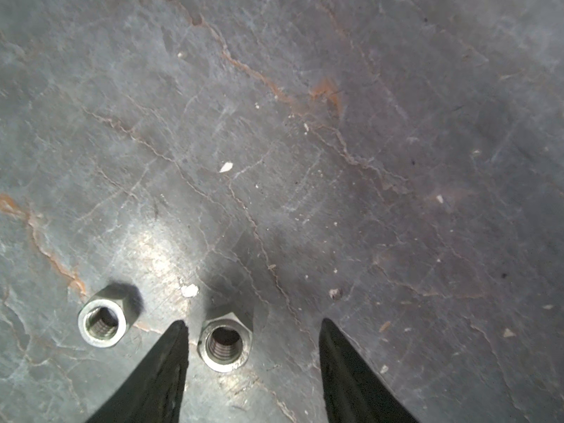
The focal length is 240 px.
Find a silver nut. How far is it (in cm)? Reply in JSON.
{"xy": [109, 313], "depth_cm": 11.4}
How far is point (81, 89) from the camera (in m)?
0.111
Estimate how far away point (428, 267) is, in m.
0.120
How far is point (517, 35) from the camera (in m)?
0.115
